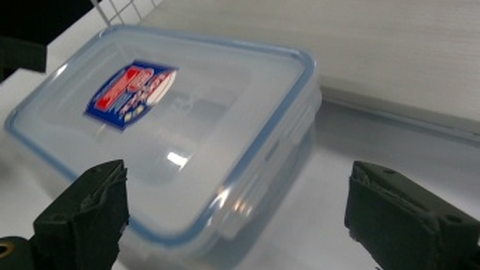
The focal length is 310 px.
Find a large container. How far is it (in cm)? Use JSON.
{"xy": [193, 105], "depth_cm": 15.5}
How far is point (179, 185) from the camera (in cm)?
13.2
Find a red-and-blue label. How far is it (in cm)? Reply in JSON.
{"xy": [133, 90], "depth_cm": 18.1}
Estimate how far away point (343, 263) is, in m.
0.15
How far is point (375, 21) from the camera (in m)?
0.22
